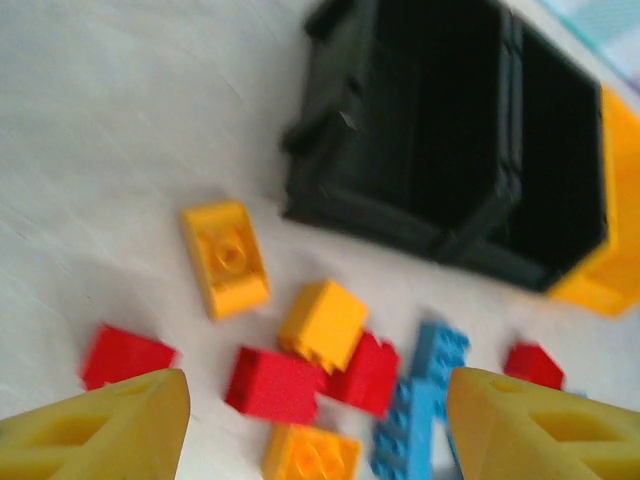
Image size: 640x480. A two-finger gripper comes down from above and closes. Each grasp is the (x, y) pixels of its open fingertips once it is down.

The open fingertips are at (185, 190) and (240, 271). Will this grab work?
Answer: No

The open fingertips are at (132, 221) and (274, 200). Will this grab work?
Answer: No

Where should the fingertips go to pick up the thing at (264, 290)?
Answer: [[172, 274], [265, 247]]

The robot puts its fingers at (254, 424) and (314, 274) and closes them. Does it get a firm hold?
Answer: Yes

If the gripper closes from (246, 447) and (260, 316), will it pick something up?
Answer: Yes

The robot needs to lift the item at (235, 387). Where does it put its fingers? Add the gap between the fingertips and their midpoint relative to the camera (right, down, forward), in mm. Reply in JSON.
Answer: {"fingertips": [[283, 427], [307, 271]], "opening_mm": 88, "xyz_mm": [-11, 61, 227]}

